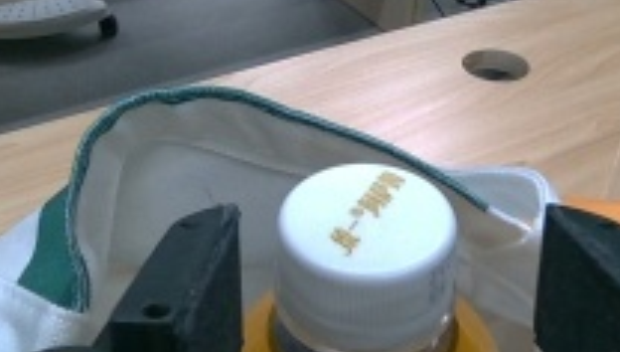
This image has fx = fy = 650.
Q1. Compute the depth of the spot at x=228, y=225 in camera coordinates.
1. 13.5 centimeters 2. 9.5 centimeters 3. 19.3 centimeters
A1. 2. 9.5 centimeters

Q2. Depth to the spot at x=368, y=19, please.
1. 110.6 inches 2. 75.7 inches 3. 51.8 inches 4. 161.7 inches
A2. 2. 75.7 inches

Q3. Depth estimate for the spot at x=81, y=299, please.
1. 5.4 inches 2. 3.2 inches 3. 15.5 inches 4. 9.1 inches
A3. 1. 5.4 inches

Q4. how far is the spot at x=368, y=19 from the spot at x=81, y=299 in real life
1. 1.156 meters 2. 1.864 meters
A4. 2. 1.864 meters

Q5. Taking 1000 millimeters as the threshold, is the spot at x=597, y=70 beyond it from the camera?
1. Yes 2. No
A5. 2. No

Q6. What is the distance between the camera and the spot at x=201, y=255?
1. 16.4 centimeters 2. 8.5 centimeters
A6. 2. 8.5 centimeters

